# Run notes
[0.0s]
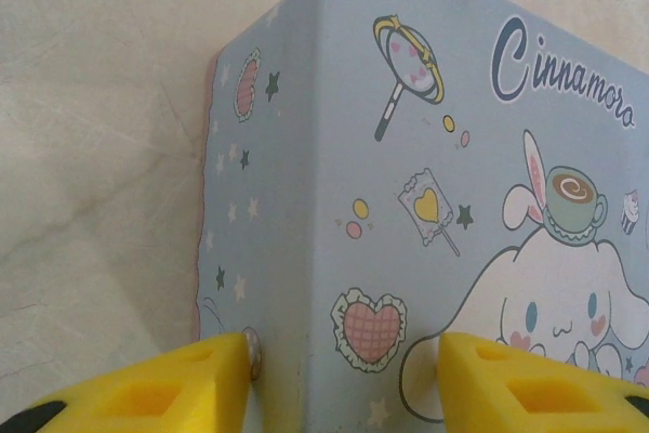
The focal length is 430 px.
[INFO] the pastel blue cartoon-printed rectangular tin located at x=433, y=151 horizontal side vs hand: Right.
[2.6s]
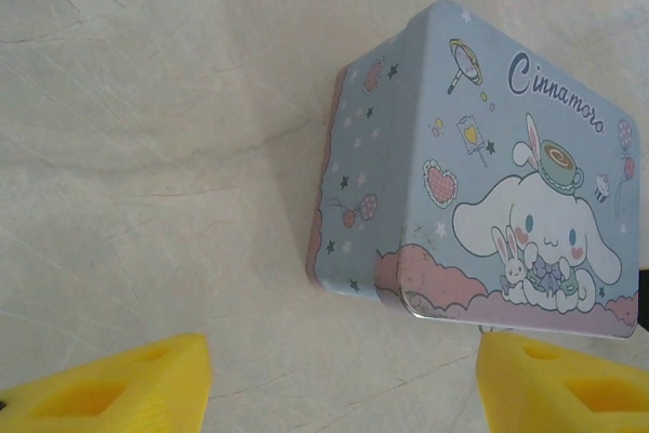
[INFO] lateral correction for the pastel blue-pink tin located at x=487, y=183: Right.
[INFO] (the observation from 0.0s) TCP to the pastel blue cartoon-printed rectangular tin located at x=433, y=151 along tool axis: 2 centimetres.
